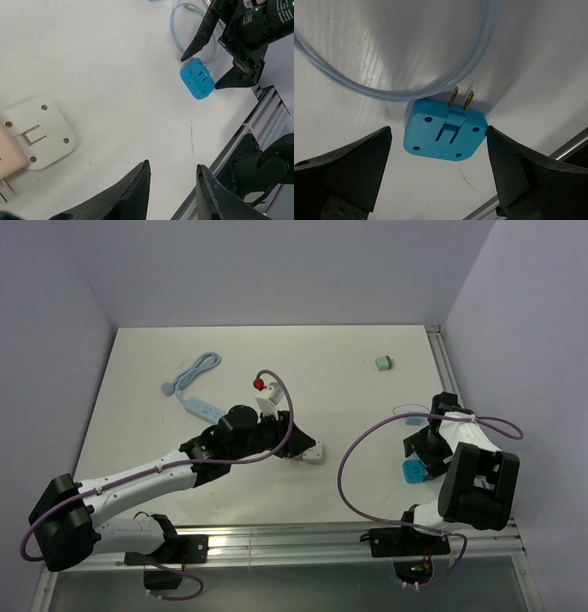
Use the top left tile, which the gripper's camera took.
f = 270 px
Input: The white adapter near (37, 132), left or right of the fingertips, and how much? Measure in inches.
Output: Left: 5.5 in
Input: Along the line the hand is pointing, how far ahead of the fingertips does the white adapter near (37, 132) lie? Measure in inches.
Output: 3.5 in
